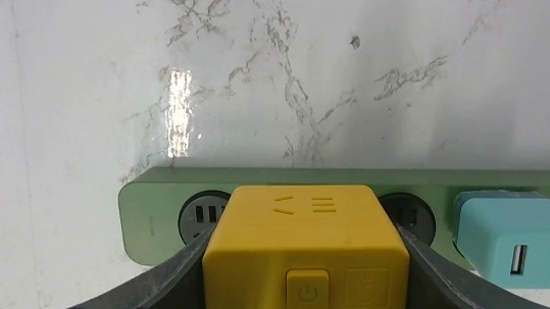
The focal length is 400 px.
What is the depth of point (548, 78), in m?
0.201
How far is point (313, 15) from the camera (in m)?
0.196
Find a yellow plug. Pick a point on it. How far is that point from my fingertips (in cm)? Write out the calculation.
Where the fingertips would meet: pixel (307, 237), depth ~ 14.9 cm
Yellow plug: pixel (306, 262), depth ~ 10.9 cm
Ahead = object depth - fingertip depth = 10.9 - 14.9 = -4.0 cm
Right of the fingertips ~ 0.0 cm
Down from the fingertips ~ 0.1 cm
Straight-line distance = sqrt(ahead**2 + right**2 + down**2) = sqrt((-4.0)**2 + 0.0**2 + 0.1**2) = 4.0 cm
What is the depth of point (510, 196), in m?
0.175
